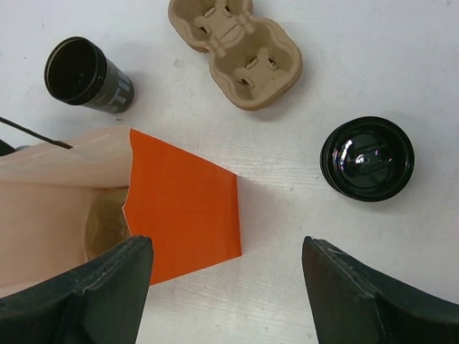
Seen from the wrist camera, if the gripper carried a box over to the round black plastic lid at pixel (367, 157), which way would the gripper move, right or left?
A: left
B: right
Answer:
B
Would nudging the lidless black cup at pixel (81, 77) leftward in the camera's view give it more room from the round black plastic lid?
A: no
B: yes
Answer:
B
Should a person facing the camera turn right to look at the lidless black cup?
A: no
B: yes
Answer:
B
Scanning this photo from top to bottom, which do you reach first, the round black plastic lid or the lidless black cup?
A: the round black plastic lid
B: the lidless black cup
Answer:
B
